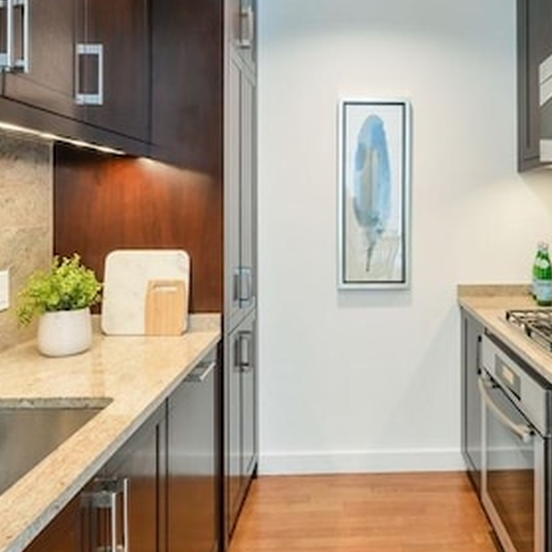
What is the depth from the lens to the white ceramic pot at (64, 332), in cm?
192.9
